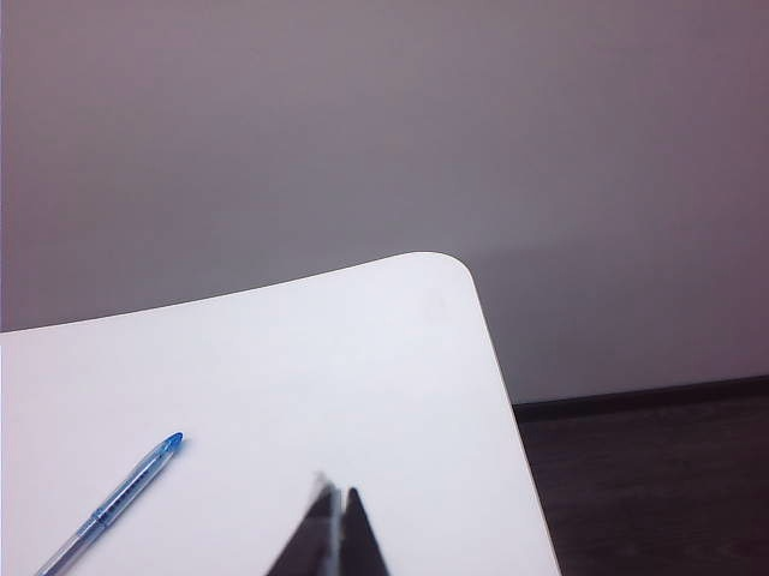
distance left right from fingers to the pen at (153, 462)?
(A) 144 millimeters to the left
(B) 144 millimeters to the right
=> A
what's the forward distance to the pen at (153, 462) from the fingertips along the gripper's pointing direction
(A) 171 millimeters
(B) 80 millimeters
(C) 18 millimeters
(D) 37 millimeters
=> A
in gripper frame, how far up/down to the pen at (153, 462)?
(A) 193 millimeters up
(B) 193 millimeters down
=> B
